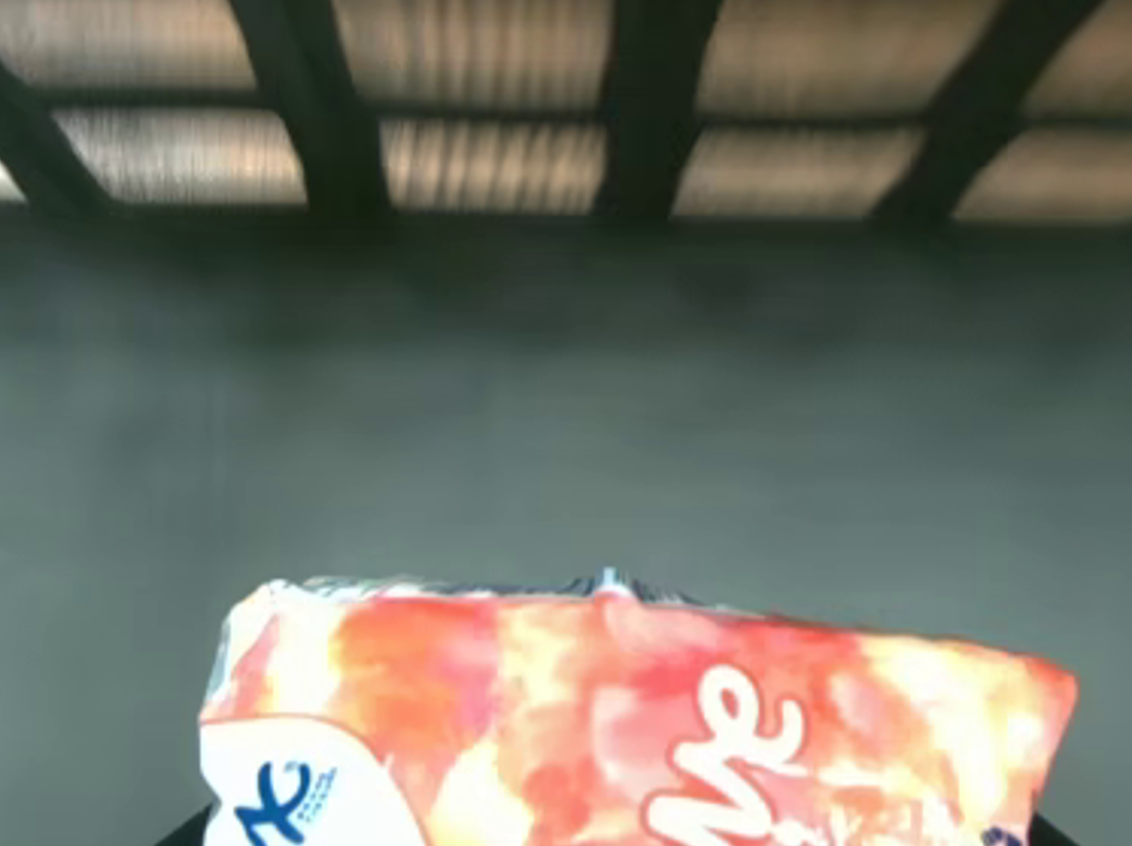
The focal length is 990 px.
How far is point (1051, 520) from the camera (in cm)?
14.0
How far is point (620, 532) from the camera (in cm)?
13.7
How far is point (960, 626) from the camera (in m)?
0.137
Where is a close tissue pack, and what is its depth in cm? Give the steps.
Location: (602, 799)
Opposite edges: (216, 794), (1036, 794)
Span in pixels = 1036 - 216 = 820 px
Real span ≈ 6.6 cm
Depth = focal length × real span / span in pixels = 990 × 6.6 / 820 = 8.0 cm
